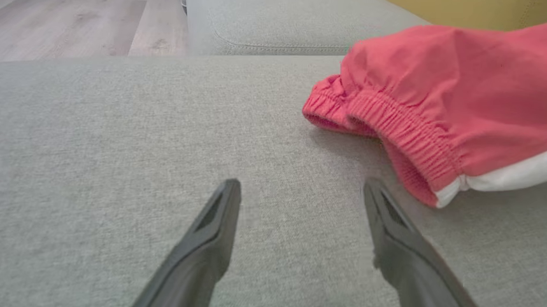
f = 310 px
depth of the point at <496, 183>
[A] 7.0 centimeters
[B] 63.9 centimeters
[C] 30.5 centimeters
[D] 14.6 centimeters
D

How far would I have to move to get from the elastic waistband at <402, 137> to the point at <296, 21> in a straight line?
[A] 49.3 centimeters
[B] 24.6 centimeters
A

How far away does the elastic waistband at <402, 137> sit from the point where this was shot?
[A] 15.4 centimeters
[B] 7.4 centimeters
A

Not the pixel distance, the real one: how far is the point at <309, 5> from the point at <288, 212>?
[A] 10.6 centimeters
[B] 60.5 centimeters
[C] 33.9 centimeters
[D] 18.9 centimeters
B

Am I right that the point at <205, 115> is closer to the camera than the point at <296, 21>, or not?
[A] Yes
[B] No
A

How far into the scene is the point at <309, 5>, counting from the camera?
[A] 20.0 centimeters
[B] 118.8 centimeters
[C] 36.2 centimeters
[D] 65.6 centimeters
D

